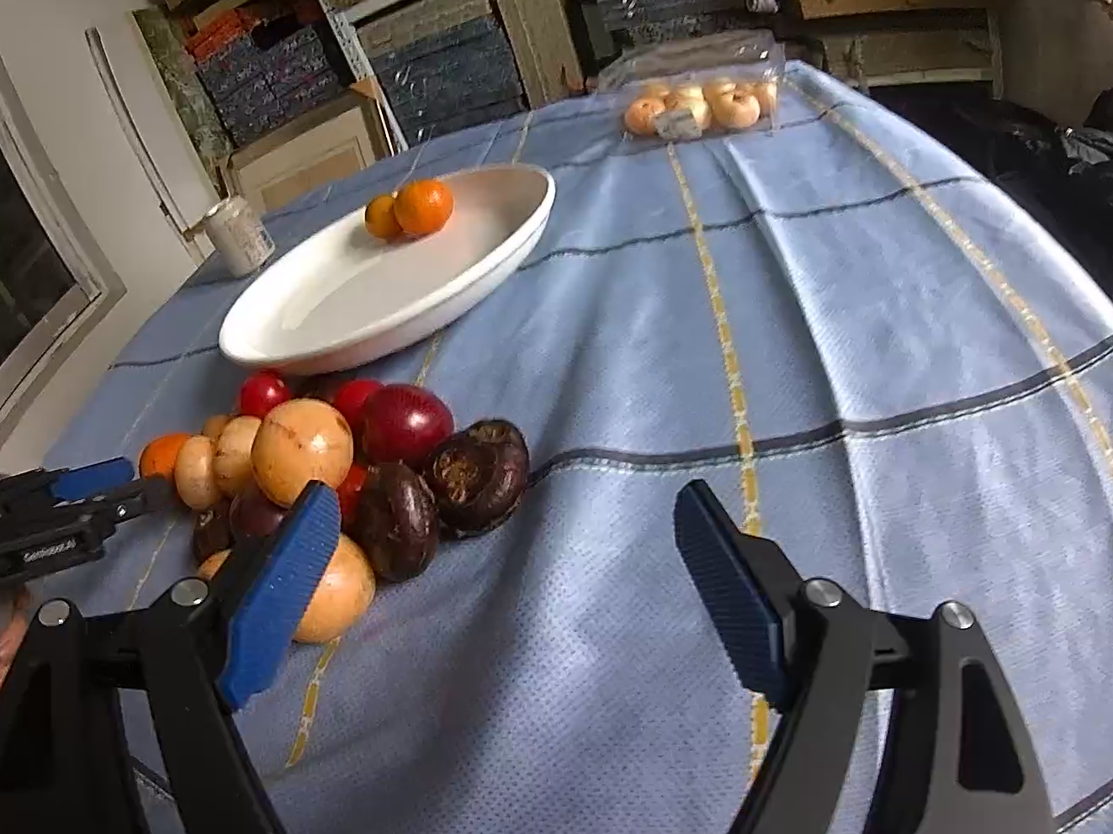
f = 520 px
Suppose a lens blur is added that grows stronger with distance from the camera. Which of the orange-yellow fruit at pixel 421,208 or the dark purple fruit at pixel 394,527 would be more blurred? Answer: the orange-yellow fruit
If the dark purple fruit at pixel 394,527 were put where the orange-yellow fruit at pixel 421,208 is and the orange-yellow fruit at pixel 421,208 where the dark purple fruit at pixel 394,527 is, would the orange-yellow fruit at pixel 421,208 be moving away from the camera? Answer: no
If the camera turned toward the white plate at pixel 342,299 and badly overshot, from which edge of the view would the white plate at pixel 342,299 leave, left or right? Answer: right
